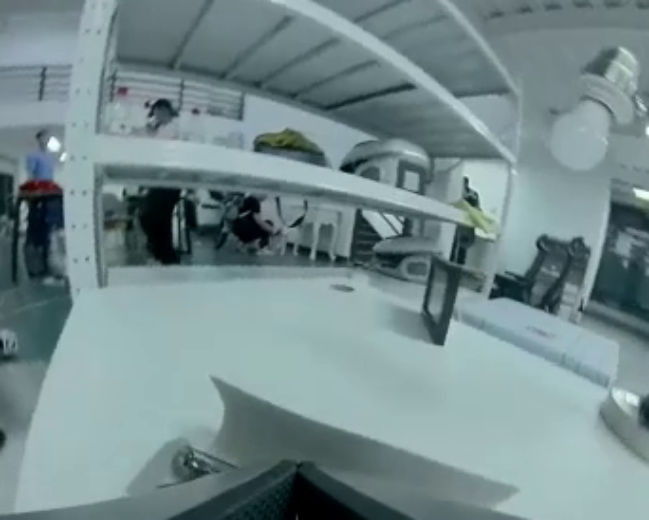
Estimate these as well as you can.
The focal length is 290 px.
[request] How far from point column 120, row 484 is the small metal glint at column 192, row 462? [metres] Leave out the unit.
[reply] 0.052
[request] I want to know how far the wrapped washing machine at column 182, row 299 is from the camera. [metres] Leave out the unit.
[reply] Can't see any wrapped washing machine.
